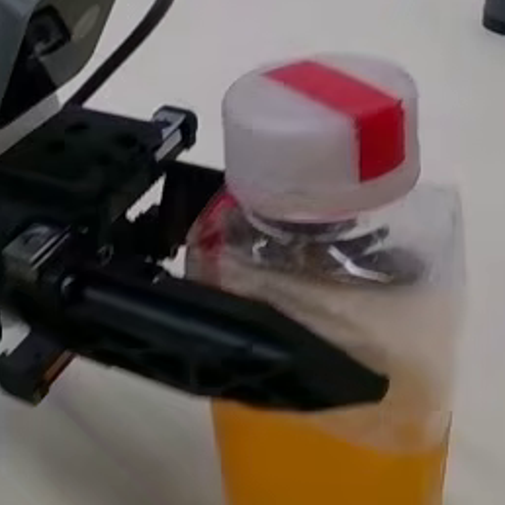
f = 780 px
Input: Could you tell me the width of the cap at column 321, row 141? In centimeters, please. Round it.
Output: 4
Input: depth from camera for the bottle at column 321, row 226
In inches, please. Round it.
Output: 6
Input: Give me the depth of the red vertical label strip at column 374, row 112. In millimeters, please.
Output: 137
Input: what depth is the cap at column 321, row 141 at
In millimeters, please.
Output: 137
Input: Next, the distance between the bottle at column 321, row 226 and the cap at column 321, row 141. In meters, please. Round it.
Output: 0.02
